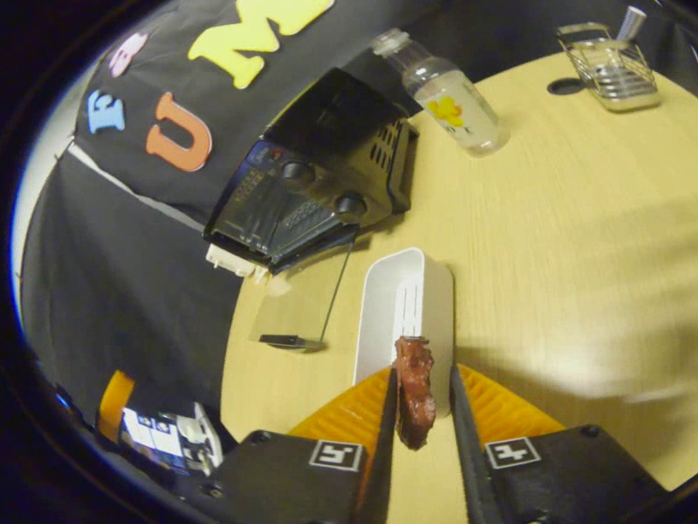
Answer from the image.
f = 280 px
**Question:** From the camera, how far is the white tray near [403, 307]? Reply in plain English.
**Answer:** It's roughly 9.2 inches from the lens.

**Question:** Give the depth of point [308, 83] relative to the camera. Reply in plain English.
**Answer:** Depth: 20.5 inches.

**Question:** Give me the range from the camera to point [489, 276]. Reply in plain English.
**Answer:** Close to 7.3 inches.

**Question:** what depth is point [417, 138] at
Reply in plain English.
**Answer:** Its depth is about 15.1 inches.

